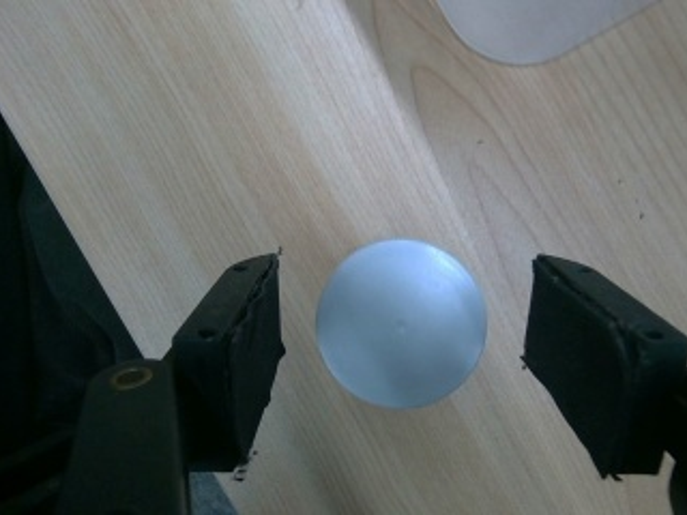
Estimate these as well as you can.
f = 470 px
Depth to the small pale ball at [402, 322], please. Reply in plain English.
Roughly 10.9 cm from the viewpoint.
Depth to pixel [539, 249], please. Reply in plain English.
Roughly 15.9 cm from the viewpoint.
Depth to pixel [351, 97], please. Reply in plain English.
Roughly 16.1 cm from the viewpoint.
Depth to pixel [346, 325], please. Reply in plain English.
Roughly 11.0 cm from the viewpoint.
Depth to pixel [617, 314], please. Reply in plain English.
Roughly 7.3 cm from the viewpoint.
